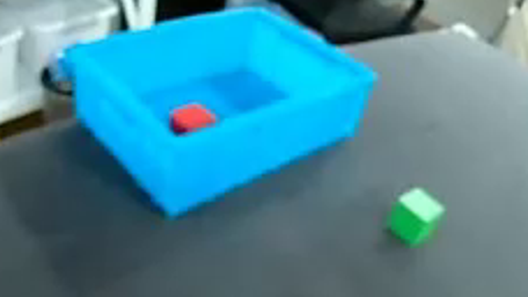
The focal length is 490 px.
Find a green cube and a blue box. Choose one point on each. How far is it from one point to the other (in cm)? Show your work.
Green cube: at (418, 216), depth: about 37.3 cm
Blue box: at (239, 147), depth: about 36.1 cm
Offset across the image: about 14.7 cm
Depth offset = 37.3 - 36.1 = 1.2 cm
Distance = sqrt(offset across the image^2 + depth offset^2) = sqrt(14.7^2 + 1.2^2) = 14.7 cm
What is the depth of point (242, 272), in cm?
33.3
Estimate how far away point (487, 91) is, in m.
0.66
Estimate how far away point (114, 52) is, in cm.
40.0
